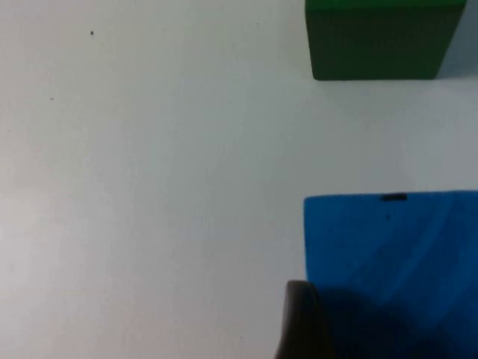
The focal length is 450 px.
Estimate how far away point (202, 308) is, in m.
0.191
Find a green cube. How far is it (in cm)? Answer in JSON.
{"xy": [385, 38], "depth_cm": 16.7}
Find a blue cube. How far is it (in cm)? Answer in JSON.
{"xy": [388, 270], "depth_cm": 11.9}
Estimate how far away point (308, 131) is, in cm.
19.8
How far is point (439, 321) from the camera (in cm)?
11.3
